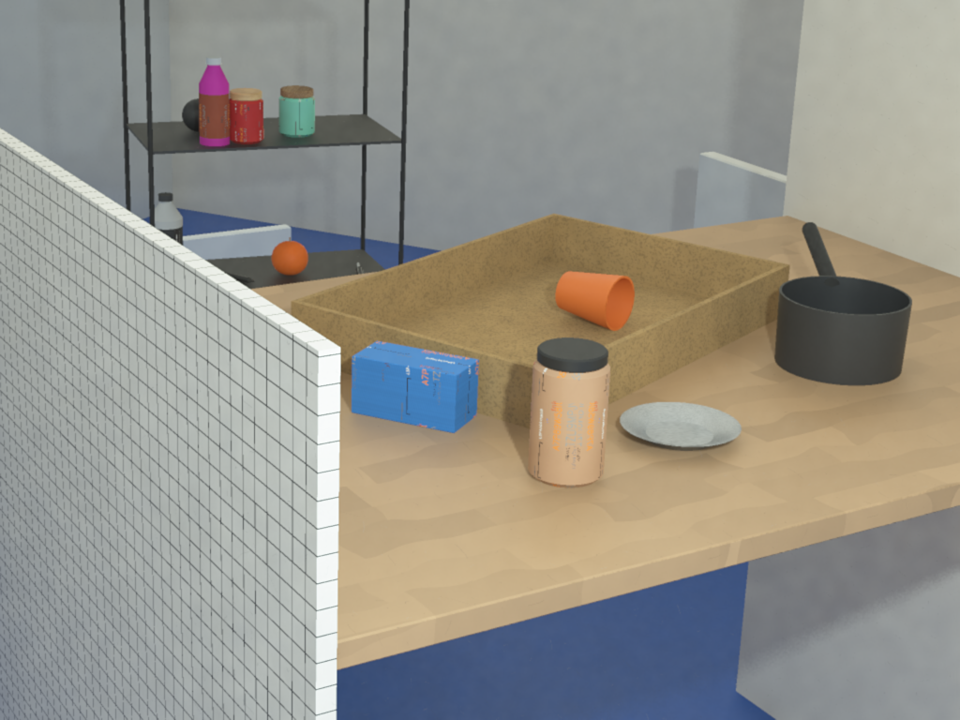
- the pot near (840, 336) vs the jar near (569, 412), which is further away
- Of the two, the pot near (840, 336) and the jar near (569, 412), the farther is the pot.
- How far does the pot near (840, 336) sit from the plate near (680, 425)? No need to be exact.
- The plate near (680, 425) and the pot near (840, 336) are 1 foot apart.
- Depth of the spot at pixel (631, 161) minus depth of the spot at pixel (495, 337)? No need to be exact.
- Compared with the spot at pixel (495, 337), the spot at pixel (631, 161) is farther from the lens by 11 feet.
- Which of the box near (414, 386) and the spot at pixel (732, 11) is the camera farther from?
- Comparing the box near (414, 386) with the spot at pixel (732, 11), the object at greater depth is the spot at pixel (732, 11).
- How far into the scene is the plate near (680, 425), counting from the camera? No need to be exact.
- The plate near (680, 425) sits 7 feet from the camera.
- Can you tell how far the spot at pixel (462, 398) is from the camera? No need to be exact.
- From the viewpoint of this photo, the spot at pixel (462, 398) is 7 feet away.
